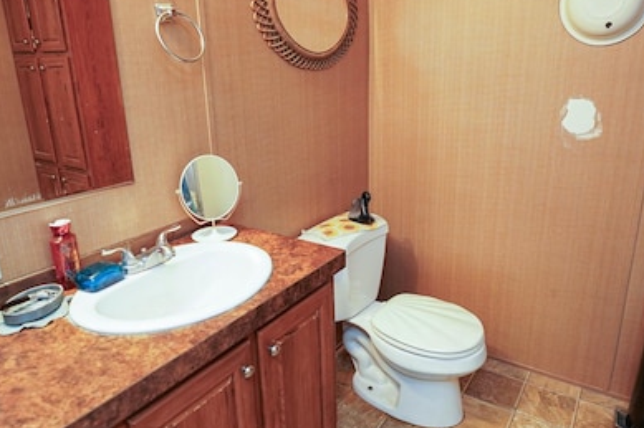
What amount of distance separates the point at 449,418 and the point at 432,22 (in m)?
1.65

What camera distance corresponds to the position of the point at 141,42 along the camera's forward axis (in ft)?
4.23

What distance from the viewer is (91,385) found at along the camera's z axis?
83 centimetres

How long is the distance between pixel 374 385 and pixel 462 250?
726 mm

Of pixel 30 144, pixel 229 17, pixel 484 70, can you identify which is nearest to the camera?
pixel 30 144

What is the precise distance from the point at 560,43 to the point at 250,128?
1.19m

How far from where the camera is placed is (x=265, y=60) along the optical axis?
163cm

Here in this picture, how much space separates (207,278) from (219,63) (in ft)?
2.22

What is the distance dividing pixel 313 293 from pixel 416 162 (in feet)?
3.65

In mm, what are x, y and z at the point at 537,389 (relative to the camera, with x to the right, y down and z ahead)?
(968, 783, 2011)

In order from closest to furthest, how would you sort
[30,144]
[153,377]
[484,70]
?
[153,377] → [30,144] → [484,70]

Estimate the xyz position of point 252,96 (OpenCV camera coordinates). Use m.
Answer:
(-0.23, -0.41, 1.61)

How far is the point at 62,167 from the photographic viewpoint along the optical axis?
1.22 meters

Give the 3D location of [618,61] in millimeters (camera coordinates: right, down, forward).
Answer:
(1072, -550, 1549)

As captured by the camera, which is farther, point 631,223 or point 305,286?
point 631,223

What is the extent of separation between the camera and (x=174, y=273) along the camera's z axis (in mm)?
1309

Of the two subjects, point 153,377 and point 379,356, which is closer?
point 153,377

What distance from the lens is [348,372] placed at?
2217mm

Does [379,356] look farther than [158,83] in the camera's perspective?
Yes

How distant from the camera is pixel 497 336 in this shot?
7.09 feet

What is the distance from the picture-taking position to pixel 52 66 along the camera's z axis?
1.17 metres

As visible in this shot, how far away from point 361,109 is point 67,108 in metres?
1.28

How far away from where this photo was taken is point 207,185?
58.5 inches
